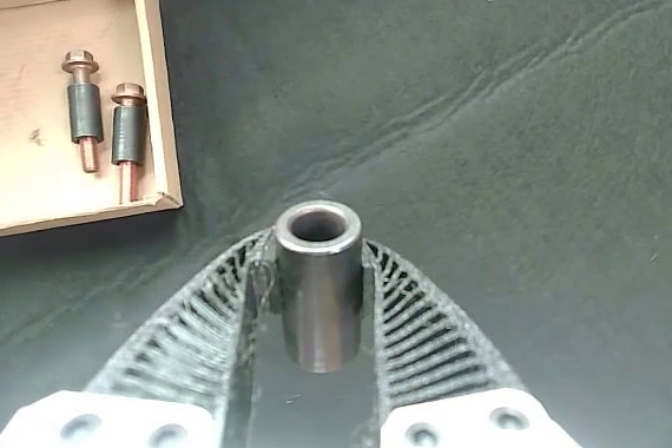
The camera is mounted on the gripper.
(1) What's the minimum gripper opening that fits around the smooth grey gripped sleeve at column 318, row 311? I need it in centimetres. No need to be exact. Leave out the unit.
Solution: 2
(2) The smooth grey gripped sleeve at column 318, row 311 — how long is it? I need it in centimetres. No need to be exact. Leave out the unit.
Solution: 4
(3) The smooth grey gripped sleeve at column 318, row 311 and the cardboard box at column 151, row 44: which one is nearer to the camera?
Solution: smooth grey gripped sleeve
